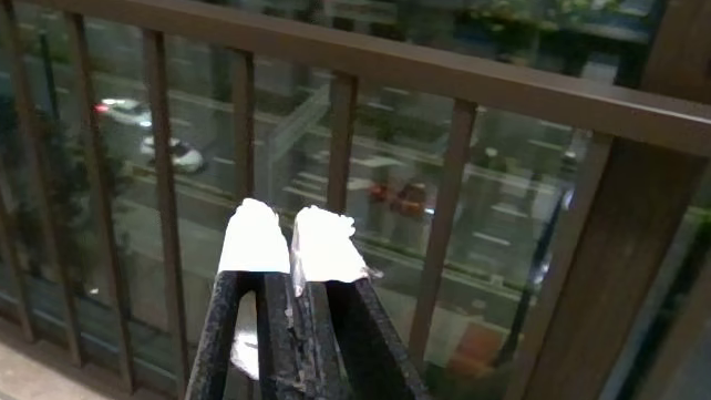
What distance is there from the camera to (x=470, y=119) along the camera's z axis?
2.414 ft

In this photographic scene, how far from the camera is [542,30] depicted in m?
0.655

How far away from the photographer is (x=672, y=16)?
0.592 m

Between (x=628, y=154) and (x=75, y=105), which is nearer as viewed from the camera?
(x=628, y=154)

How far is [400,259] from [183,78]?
0.345 m

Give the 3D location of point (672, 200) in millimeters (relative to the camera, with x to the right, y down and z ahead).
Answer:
(271, 2, 687)

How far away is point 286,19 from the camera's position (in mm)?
752

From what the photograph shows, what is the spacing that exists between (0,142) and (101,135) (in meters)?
0.251

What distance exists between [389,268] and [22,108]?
0.594m

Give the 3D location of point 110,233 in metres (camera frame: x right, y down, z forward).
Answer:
(-0.395, 0.052, 1.104)

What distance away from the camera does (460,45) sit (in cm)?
69.2

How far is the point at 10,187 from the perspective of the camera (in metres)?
1.177

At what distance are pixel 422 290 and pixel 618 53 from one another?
353 mm

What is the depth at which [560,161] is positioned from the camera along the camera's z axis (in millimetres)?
732

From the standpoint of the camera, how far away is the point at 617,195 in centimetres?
70.7

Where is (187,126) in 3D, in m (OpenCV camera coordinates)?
(-0.221, -0.095, 0.920)

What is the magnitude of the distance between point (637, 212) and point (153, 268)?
0.721 metres

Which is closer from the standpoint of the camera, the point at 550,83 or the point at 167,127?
the point at 550,83

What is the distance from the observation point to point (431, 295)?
86.7cm

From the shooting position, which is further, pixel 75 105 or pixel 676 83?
pixel 75 105

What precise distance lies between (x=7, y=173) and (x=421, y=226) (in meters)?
0.740
